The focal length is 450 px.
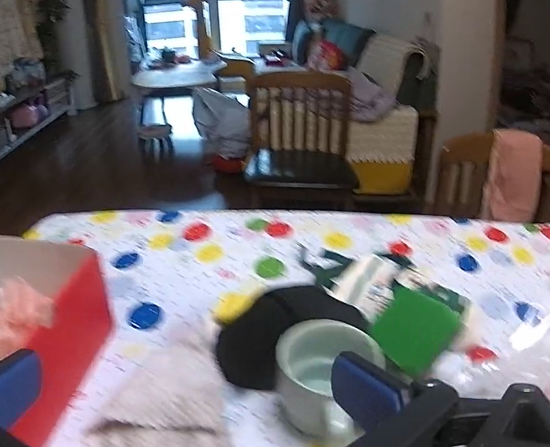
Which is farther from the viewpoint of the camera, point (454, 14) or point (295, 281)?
point (454, 14)

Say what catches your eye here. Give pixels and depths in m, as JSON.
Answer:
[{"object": "black sock", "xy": [253, 339], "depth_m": 0.387}, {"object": "puff", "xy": [19, 309], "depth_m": 0.362}, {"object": "grey cloth", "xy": [169, 399], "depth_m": 0.361}]

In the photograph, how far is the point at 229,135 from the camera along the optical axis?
256.2cm

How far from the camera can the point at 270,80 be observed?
1801 mm

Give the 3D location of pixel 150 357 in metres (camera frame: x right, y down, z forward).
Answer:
(-0.117, 0.129, 0.405)

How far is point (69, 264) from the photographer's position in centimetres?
43.5

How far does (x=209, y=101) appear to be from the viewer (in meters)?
2.533

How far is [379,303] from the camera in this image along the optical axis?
0.477 metres

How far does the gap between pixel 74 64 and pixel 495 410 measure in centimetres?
489.0

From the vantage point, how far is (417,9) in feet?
7.020

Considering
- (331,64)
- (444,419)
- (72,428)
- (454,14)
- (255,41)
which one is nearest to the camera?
(444,419)

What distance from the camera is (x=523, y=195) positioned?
1094mm

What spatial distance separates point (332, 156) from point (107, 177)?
1589mm

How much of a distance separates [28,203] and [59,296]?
242.3 centimetres

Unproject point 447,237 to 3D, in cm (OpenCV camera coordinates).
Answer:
(27.2, 1.9, 66.5)

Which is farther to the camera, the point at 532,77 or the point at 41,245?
the point at 532,77

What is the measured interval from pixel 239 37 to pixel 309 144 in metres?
3.362

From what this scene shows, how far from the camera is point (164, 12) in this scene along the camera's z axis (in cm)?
457.8
